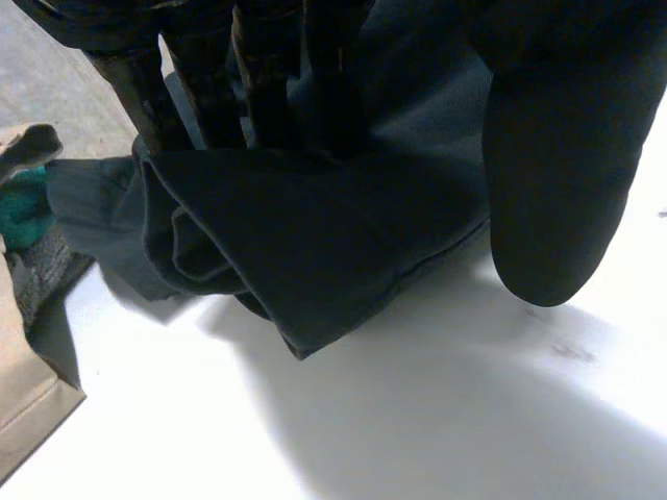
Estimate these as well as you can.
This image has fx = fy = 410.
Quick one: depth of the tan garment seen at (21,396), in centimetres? 16.1 cm
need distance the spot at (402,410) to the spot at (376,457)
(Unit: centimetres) 1.5 cm
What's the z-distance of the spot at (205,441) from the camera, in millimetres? 136 mm
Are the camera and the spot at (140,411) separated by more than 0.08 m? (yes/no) yes
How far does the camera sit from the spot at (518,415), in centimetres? 10.6 cm
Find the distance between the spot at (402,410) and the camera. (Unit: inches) 4.5 in
